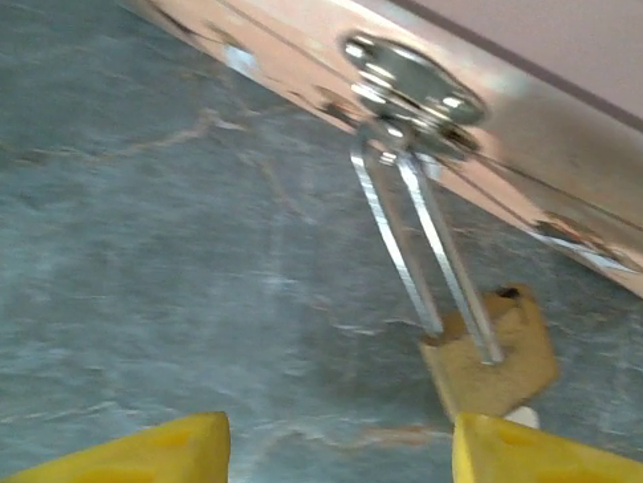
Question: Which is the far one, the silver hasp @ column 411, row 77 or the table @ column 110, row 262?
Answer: It would be the table.

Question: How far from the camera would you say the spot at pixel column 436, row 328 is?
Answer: I'd estimate 126 millimeters.

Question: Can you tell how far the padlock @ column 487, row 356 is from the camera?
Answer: About 118 millimeters from the camera.

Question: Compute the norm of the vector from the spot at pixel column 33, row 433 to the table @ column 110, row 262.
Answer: It comes to 57 millimeters.

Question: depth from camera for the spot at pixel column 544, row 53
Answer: Looks like 60 millimeters.

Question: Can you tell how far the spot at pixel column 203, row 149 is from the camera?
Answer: Approximately 157 millimeters.

